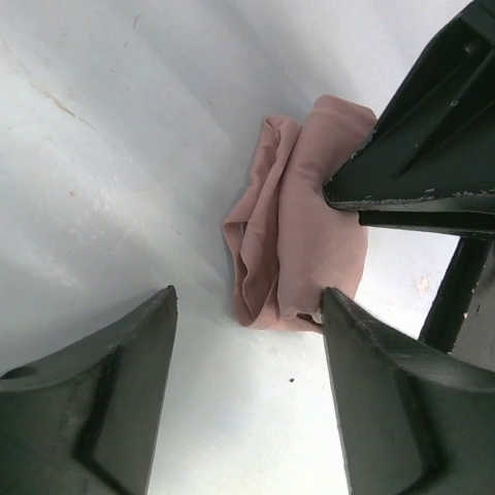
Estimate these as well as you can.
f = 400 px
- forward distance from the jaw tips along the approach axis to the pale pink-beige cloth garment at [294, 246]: 0.9 inches
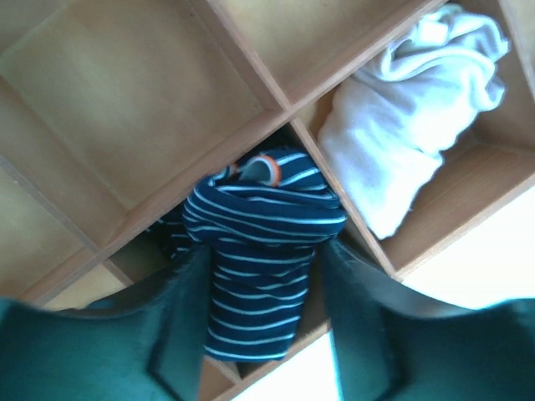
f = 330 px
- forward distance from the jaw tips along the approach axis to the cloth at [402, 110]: 1.7 inches
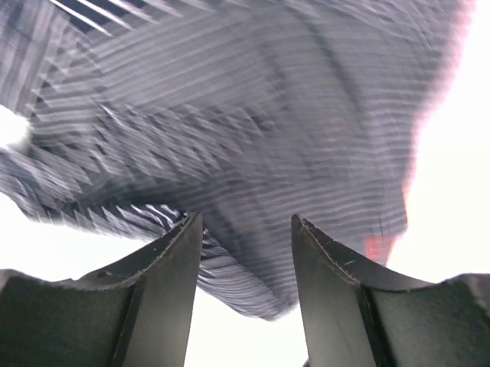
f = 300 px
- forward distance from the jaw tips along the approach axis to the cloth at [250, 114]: 2.6 inches
